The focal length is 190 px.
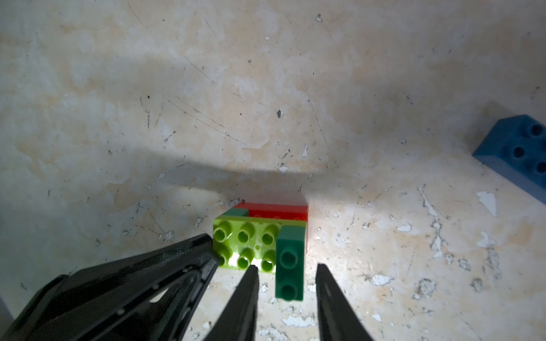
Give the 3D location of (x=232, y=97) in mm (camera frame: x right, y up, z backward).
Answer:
(-44, 57, -172)

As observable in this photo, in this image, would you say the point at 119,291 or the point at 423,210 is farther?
the point at 423,210

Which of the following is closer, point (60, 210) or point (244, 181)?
point (244, 181)

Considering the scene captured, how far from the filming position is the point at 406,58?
150 millimetres

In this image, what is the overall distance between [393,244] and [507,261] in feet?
0.269

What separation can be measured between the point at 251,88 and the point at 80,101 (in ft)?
0.608

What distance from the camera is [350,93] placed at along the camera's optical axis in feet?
0.515

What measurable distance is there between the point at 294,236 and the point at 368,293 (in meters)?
0.110

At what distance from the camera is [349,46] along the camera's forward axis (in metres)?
0.156

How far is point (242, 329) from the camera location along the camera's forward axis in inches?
2.57

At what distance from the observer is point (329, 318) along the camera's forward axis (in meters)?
0.068

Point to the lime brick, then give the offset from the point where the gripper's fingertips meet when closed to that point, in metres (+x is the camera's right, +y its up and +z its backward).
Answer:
(245, 245), offset (-0.023, 0.004, -0.026)

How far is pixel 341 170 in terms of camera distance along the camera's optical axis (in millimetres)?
161

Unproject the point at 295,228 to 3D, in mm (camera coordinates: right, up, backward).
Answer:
(8, -34, -112)

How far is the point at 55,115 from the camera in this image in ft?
0.669

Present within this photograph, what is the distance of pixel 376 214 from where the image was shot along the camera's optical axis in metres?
0.158

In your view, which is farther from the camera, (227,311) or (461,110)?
(461,110)

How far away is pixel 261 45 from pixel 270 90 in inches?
1.46
